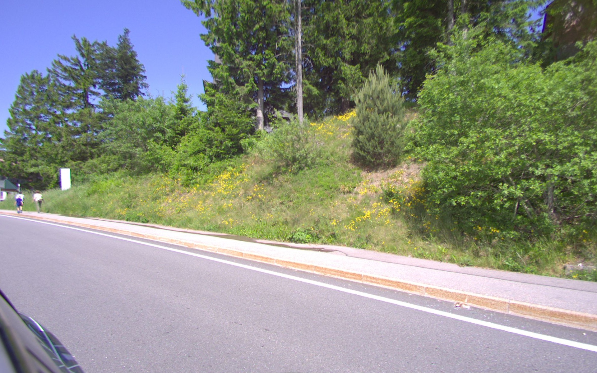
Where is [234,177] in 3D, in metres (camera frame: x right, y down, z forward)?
(-3.02, -0.36, 15.74)

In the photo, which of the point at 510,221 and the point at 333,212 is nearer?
the point at 510,221

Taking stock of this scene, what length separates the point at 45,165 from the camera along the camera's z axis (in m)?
41.9

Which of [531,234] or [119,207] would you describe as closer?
[531,234]

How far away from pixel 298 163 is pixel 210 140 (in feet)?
21.5

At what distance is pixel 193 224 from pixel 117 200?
9829 mm

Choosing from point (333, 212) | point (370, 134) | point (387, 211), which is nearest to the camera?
point (387, 211)

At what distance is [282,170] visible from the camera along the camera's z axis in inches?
550

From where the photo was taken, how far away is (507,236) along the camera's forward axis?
22.4 ft

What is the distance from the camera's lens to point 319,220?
9.60m

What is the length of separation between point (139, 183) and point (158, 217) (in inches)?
292

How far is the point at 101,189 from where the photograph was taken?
2245cm

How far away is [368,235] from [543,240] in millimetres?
3724

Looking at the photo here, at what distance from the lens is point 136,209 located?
1734 cm

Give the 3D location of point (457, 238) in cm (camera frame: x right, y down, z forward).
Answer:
(394, 125, 746)

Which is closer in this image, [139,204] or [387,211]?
[387,211]

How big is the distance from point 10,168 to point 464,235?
176ft

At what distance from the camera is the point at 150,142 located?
20.3m

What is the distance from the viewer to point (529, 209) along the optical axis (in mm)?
7008

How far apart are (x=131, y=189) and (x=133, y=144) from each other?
10.5ft

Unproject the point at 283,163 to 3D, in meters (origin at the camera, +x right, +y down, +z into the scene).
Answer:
(-0.49, -0.99, 14.56)

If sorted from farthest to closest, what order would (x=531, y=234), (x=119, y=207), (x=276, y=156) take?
(x=119, y=207), (x=276, y=156), (x=531, y=234)

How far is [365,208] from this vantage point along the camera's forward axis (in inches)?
398
